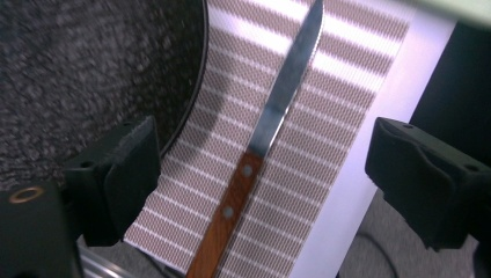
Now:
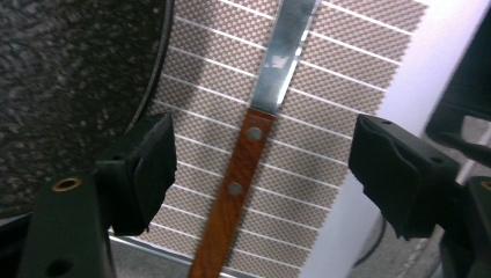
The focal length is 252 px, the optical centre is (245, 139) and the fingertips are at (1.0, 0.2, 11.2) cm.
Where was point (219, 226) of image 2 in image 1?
[212, 243]
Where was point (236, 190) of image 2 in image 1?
[229, 213]
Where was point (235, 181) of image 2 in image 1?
[229, 206]
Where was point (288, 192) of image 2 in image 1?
[272, 224]
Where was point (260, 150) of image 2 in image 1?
[250, 184]
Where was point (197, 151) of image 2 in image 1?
[201, 184]
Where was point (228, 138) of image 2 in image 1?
[227, 174]
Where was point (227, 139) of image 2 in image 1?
[226, 175]
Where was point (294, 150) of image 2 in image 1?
[278, 190]
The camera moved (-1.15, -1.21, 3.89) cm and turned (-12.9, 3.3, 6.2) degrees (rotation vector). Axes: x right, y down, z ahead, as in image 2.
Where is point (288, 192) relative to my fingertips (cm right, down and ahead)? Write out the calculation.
Same point in image 1: (272, 224)
Lens distortion: small
With the camera's turn undone = (272, 224) rotated by (12.9, -3.3, -6.2) degrees = (262, 162)
Disparity in y = 162 - 192 = -30 px
Pixels from centre = 162 - 139 = 23 px
Depth = (focal length * move down - pixels from centre * move ahead) / disparity = (252 * (-1.21) - 23 * 3.89) / (-30) = (-304.92 - 89.47) / (-30) = -394.39 / (-30) = 13.1 cm
Right of the camera = (x - centre x) * depth / focal length = (288 - 245) * 13.1 / 252 = 2.2 cm
Down from the camera = (y - centre y) * depth / focal length = (192 - 139) * 13.1 / 252 = 2.8 cm
Offset = (right, down, depth) - fingertips = (2.2, 2.8, 13.1) - (1.0, 0.2, 11.2) = (1.2, 2.6, 1.9) cm
Between the fingers? no
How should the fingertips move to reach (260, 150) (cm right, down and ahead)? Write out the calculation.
Same point in image 1: (250, 184)
Lens distortion: small
With the camera's turn undone = (250, 184) rotated by (12.9, -3.3, -6.2) degrees = (237, 127)
Disparity in x = 237 - 260 = -23 px
Pixels from centre = 237 - 245 = -8 px
Depth = (focal length * move right - pixels from centre * move ahead) / disparity = (252 * (-1.15) - (-8) * 3.89) / (-23) = (-289.8 - (-31.12)) / (-23) = -258.68 / (-23) = 11.2 cm
Right of the camera = (x - centre x) * depth / focal length = (260 - 245) * 11.2 / 252 = 0.7 cm
Down from the camera = (y - centre y) * depth / focal length = (150 - 139) * 11.2 / 252 = 0.5 cm
Offset = (right, down, depth) - fingertips = (0.7, 0.5, 11.2) - (1.0, 0.2, 11.2) = (-0.3, 0.3, 0.0) cm
Between the fingers? yes
